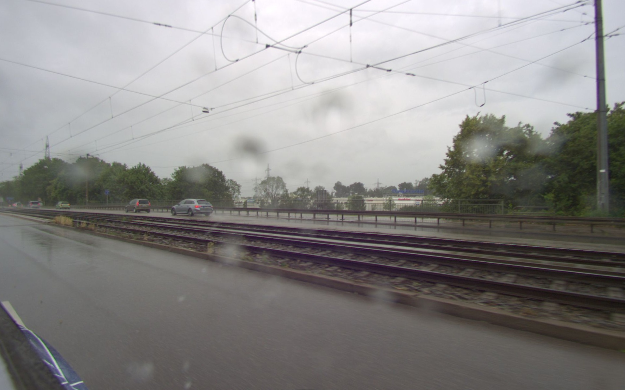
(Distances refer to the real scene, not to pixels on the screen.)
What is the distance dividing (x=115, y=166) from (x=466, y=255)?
8888 cm

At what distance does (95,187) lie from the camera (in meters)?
73.6

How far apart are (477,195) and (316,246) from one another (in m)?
17.7

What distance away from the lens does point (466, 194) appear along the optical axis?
22648mm

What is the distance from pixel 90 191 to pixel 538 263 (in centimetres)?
8752

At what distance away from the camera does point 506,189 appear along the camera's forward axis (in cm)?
2205

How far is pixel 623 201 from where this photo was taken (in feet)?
57.0

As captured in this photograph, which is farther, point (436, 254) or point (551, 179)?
point (551, 179)

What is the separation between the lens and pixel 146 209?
37252mm

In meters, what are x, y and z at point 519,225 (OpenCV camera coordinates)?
(12.20, 1.78, 18.75)

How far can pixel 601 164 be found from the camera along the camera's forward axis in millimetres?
17027

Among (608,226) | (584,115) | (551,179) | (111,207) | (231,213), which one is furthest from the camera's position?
(111,207)

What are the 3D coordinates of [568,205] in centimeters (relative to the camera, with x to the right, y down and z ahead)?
(1504, 68, 1874)

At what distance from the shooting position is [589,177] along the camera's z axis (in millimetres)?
18652

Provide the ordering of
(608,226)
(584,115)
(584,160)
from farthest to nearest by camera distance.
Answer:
1. (584,115)
2. (584,160)
3. (608,226)

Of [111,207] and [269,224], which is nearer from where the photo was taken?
[269,224]

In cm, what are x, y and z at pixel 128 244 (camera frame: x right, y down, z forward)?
(-584, 162, 1060)

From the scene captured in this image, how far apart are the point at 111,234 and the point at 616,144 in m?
26.5

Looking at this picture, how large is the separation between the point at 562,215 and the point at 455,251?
13093mm

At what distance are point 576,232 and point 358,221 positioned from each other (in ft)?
40.7

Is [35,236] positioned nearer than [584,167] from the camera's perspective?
Yes

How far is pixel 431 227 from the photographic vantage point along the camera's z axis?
18.9m

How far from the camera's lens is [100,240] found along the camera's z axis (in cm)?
1242
